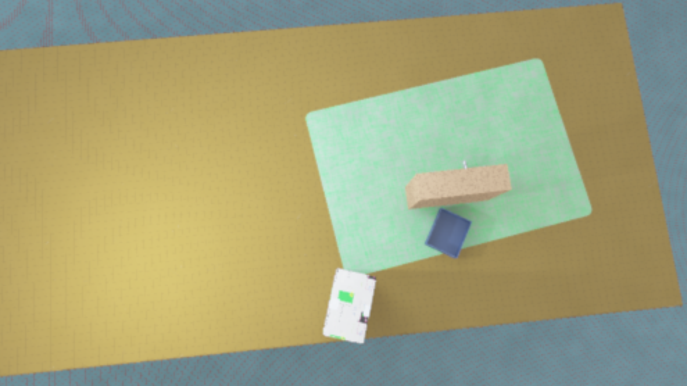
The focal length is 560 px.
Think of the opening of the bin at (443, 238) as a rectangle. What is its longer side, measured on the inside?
0.078 metres
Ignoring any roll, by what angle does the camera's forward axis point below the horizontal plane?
82°
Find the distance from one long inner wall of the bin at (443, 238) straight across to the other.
0.065 metres
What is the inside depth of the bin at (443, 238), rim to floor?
0.023 metres
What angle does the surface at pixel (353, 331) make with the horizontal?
0°
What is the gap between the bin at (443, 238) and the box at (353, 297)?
0.130 metres
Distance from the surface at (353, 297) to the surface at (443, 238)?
0.281 metres
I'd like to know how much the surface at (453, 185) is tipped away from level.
0°
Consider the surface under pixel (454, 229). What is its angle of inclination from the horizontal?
0°
